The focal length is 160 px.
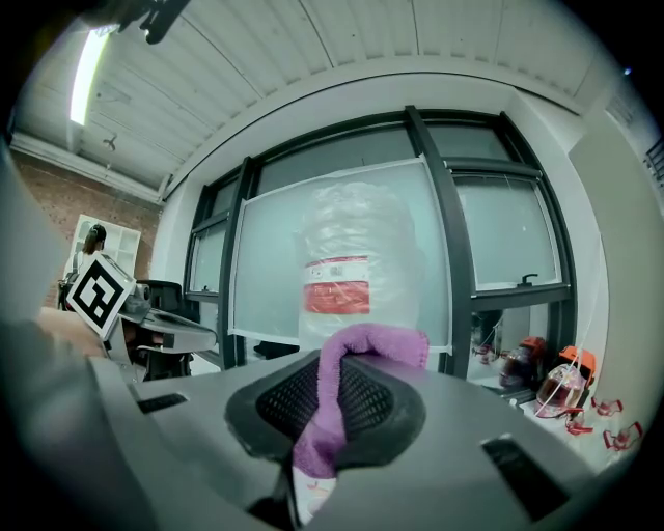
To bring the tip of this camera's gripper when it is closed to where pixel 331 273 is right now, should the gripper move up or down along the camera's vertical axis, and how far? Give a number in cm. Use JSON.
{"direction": "up", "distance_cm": 5.0}

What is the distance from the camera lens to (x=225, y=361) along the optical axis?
108.7 cm

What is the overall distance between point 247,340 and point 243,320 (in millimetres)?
240

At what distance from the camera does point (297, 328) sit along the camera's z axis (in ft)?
3.273

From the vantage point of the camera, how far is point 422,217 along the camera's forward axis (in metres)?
0.822

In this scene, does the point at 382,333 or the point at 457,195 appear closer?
the point at 382,333

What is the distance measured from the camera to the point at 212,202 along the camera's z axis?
173.7 centimetres

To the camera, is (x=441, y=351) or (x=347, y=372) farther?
(x=441, y=351)

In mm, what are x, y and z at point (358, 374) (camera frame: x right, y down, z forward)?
(14, 56, 75)

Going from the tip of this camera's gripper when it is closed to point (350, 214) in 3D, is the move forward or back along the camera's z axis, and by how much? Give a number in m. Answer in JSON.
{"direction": "forward", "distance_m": 0.151}

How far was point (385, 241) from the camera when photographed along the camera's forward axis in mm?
258

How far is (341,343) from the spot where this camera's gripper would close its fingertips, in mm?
22

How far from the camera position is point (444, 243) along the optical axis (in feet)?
2.452

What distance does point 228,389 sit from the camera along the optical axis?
0.047 m

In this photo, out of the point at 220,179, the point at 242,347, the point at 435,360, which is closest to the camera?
the point at 435,360

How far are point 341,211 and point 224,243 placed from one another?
140.1cm

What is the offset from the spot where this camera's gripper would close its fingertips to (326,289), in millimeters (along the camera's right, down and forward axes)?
(-4, -21, 163)

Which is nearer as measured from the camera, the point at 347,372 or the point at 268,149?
the point at 347,372

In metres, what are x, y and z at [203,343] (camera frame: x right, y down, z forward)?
(-0.176, 0.099, 0.168)

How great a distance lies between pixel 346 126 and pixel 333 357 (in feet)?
5.451

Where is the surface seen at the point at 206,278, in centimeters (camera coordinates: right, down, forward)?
(-134.0, 7.4, 141.6)

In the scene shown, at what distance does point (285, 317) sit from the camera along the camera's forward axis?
3.393 feet

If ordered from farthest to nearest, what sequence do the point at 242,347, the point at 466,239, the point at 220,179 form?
the point at 220,179 > the point at 242,347 > the point at 466,239

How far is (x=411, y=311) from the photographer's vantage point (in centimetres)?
26.3

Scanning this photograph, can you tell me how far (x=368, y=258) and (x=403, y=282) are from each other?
74 millimetres

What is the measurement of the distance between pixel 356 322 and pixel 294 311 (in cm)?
85.0

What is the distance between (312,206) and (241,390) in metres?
0.282
